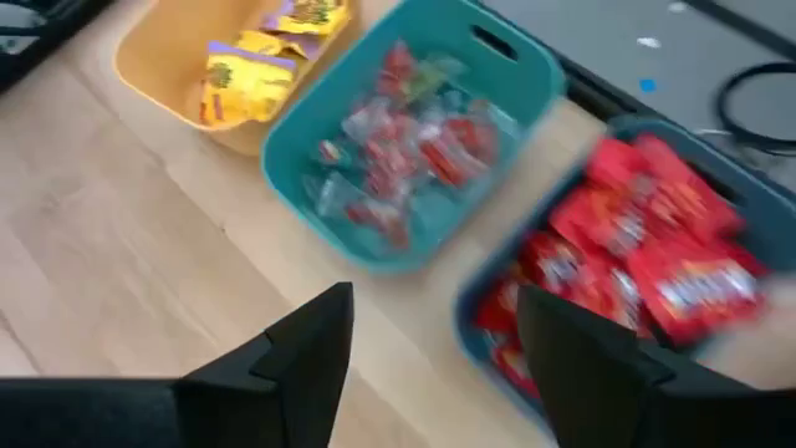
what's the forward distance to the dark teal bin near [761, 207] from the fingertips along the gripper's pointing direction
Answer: 14.6 cm
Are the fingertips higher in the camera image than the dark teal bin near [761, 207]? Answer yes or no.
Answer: no
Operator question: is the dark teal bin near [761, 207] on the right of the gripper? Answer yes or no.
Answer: yes
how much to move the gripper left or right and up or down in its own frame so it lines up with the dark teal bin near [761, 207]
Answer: right by 21.9 cm / down by 2.1 cm
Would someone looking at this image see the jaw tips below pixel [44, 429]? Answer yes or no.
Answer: no
